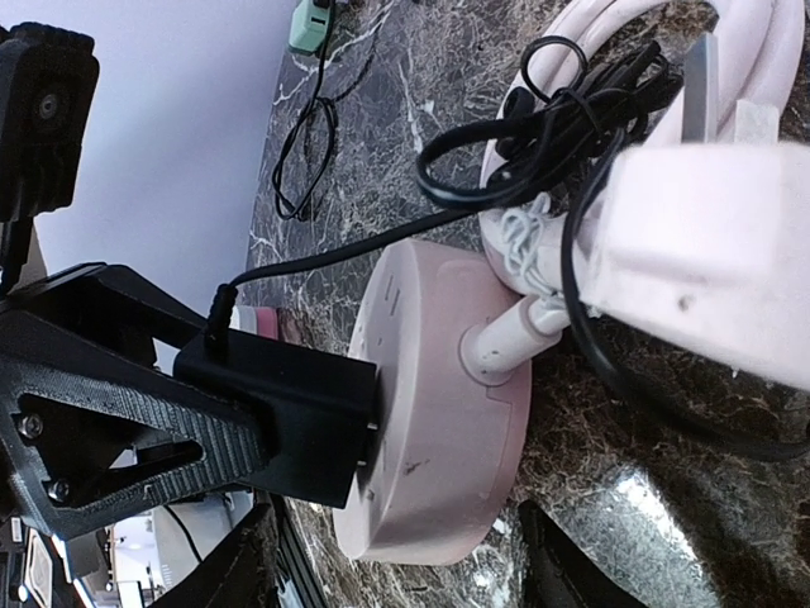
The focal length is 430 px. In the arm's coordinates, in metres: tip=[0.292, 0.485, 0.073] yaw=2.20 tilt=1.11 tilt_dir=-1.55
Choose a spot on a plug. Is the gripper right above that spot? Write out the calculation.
Plug: pixel (291, 423)
Where the gripper would land: (394, 525)
Offset right in the picture ≈ -0.013 m
Offset up in the picture ≈ 0.025 m
Picture right, in the arm's axes = (cos(yaw), sin(yaw)) = (cos(2.20), sin(2.20)) = (-0.589, 0.808)
Picture up, in the arm's axes = (-sin(yaw), cos(yaw)) = (-0.808, -0.589)
Move = offset right × picture right + offset up × picture up = -0.013 × (-0.589, 0.808) + 0.025 × (-0.808, -0.589) = (-0.013, -0.025) m
New position = tip + move = (0.292, 0.485) + (-0.013, -0.025) = (0.279, 0.460) m
Length of the move = √((-0.013)² + (-0.025)²) = 0.028 m
Lined up (within 0.02 m)? 0.028 ≥ 0.02, so no
